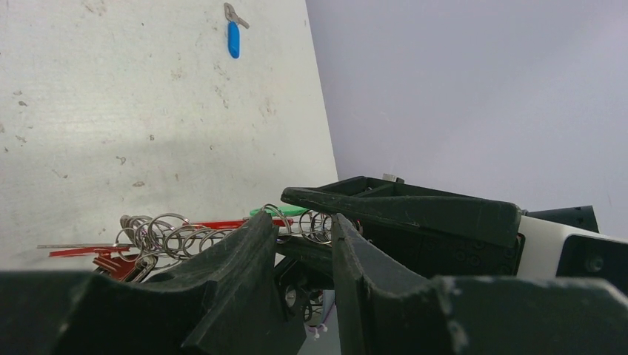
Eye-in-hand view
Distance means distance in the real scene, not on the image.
How far are the spot at <403, 112> and the spot at <320, 122> from each other?
around 18.6 centimeters
Please determine whether the spot at <425, 252> is closer to the camera than the spot at <320, 122>. Write 1 for yes and 0 for no.
1
How far apart are the spot at <511, 220> and the spot at <61, 223> in real space, point to point?
around 27.1 centimeters
